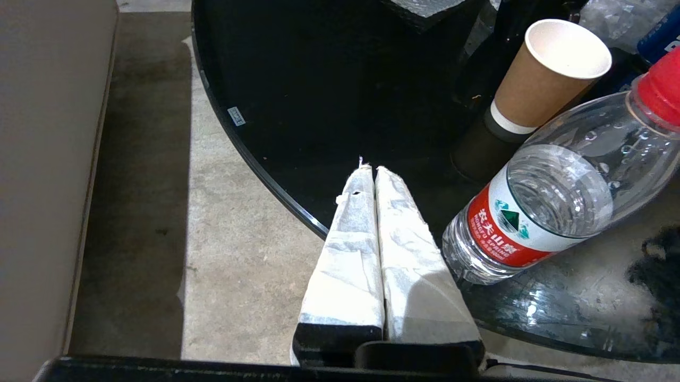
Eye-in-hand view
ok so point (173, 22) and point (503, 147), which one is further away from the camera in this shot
Point (173, 22).

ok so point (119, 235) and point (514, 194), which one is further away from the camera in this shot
Point (119, 235).

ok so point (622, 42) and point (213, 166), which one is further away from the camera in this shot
Point (213, 166).

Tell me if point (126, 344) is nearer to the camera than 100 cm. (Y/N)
Y.

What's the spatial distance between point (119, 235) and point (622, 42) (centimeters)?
About 93.1 cm.

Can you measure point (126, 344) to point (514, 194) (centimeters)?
About 70.7 cm.

